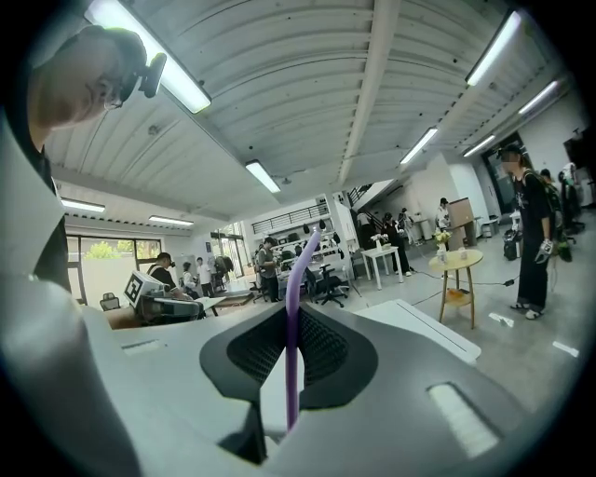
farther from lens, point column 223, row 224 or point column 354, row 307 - point column 223, row 224
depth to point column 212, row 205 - 347 centimetres
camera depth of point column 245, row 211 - 453 centimetres
